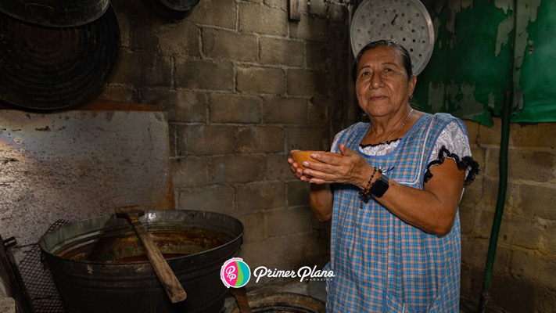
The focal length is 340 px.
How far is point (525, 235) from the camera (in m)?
2.373
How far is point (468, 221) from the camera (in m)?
2.656
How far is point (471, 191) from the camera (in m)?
2.611
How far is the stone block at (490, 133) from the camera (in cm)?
249.4
